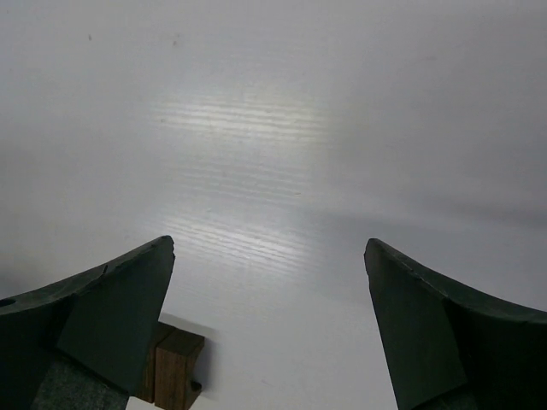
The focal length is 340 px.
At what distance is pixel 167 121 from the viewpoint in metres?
0.261

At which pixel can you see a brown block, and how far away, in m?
(175, 367), 0.269 m

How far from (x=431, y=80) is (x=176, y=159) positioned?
18.9 cm

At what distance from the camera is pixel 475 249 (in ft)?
0.705

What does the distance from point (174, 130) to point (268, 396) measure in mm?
234

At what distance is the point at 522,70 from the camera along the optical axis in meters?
0.189

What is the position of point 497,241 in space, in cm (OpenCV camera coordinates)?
(13.7, 2.4, 21.0)

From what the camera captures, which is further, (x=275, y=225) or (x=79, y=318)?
(x=275, y=225)

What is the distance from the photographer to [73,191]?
0.302 metres

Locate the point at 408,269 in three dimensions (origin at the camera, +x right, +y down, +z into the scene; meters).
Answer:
(0.039, 0.020, 0.103)

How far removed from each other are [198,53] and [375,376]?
273 millimetres

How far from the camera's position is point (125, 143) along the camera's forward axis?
0.905 ft

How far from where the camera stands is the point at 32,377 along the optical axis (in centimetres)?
6.7

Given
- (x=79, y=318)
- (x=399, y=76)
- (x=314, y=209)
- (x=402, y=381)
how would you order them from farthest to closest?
(x=314, y=209)
(x=399, y=76)
(x=402, y=381)
(x=79, y=318)

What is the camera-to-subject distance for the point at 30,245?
0.333 meters

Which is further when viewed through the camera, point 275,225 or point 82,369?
point 275,225

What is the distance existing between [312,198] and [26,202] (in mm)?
281

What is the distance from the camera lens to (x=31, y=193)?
12.52 inches
